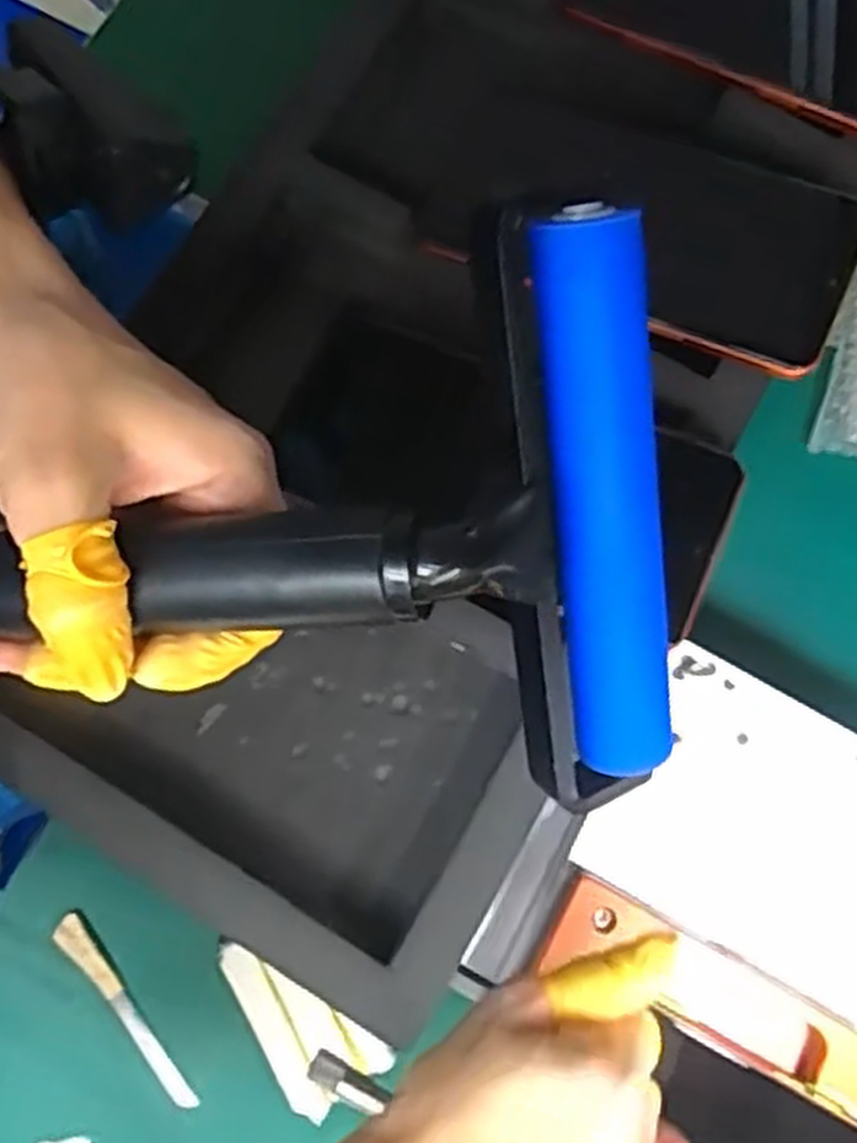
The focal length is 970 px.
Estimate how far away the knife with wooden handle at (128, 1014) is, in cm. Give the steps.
Edge pixels: (61, 917), (185, 1111)
Actual size ~ 12.0 cm
Size in the image = sqrt((185 - 61)**2 + (1111 - 917)**2) = 230 px
Distance from the camera = focal length * actual size / size in the image = 970 * 12.0 / 230 = 50.6 cm
